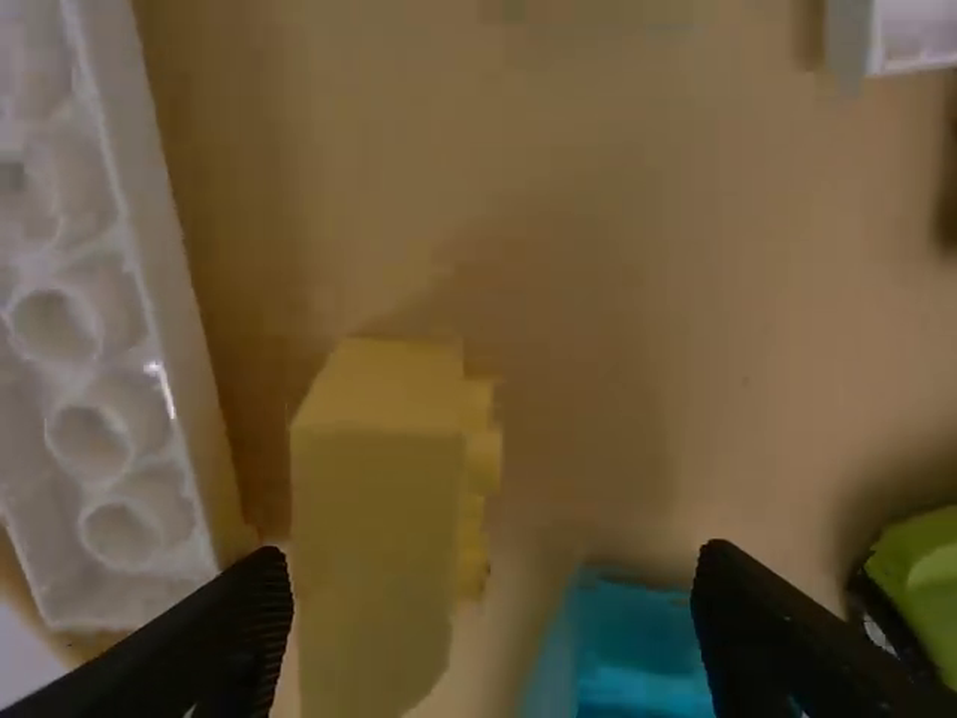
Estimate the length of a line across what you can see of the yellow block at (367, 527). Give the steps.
Physical size ≈ 2.4 cm
Edge pixels: (291, 527), (482, 529)
Apparent size = √((482 − 291)² + (529 − 527)²) = 191 px
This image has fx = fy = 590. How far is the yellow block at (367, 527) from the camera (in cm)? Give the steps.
Depth = focal length × physical size / apparent size = 590 × 2.4 / 191 = 7.4 cm
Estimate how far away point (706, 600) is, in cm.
9.0
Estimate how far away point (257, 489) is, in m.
0.10
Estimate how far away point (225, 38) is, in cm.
7.9
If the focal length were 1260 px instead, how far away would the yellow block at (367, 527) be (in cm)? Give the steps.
Depth = focal length × physical size / apparent size = 1260 × 2.4 / 191 = 15.8 cm
